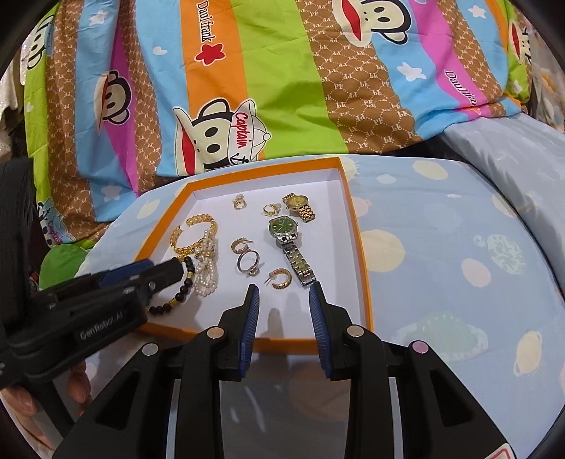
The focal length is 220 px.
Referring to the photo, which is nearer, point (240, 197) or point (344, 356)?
point (344, 356)

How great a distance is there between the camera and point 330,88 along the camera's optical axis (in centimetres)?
33.9

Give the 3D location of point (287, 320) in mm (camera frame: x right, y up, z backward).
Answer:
(3, -58, -145)

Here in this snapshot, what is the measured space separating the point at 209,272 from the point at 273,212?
95 millimetres

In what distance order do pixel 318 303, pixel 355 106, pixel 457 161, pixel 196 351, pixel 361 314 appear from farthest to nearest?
pixel 355 106
pixel 457 161
pixel 361 314
pixel 318 303
pixel 196 351

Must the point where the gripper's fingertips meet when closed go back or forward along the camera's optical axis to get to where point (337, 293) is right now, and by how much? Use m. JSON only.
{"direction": "forward", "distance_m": 0.022}

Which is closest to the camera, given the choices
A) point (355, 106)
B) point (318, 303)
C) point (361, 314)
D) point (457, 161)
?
point (318, 303)

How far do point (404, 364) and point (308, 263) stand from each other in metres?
0.12

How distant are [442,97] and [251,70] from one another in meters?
0.40

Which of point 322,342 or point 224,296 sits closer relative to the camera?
point 322,342

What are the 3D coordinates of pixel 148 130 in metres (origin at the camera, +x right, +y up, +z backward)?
(-0.362, 0.287, -0.455)

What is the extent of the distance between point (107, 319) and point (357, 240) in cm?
16.6

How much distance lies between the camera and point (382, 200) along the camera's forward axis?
21.5 centimetres

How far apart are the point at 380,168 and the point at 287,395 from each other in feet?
0.90

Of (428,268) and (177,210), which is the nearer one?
(428,268)

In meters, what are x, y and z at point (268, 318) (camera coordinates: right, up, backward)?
(-0.011, -0.058, -0.150)

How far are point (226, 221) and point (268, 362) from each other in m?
0.17

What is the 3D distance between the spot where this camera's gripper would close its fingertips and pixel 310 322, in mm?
29

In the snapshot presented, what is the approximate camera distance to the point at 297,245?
0.20m

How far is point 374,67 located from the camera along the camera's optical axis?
1.014ft

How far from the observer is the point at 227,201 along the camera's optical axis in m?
0.28

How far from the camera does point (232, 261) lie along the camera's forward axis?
19.8 cm

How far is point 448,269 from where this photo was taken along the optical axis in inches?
5.38

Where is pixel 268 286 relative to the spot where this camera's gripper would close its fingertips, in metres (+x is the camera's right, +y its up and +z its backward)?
(-0.013, -0.002, -0.041)

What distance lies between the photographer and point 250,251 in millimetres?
203

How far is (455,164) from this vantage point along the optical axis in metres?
0.24

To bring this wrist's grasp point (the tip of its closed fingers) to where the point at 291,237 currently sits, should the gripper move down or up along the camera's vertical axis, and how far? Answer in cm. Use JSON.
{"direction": "up", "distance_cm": 3.7}
